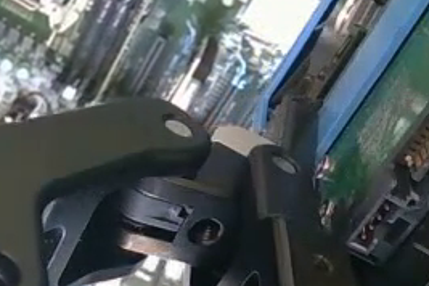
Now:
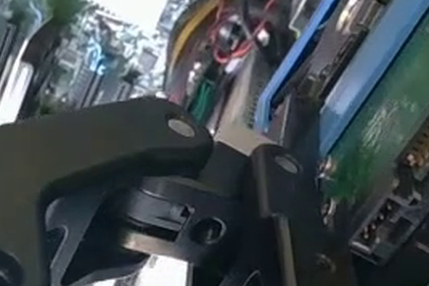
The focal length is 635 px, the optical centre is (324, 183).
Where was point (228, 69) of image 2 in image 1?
hidden
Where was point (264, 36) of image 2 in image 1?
hidden
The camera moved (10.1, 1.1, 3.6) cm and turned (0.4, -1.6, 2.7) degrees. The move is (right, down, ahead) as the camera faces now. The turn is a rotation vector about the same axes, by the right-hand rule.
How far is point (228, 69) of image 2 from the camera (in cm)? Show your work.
In image 1: hidden, so can't triangulate
Estimated depth ≈ 43.0 cm
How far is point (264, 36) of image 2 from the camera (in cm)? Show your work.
In image 1: hidden, so can't triangulate
Estimated depth ≈ 36.0 cm
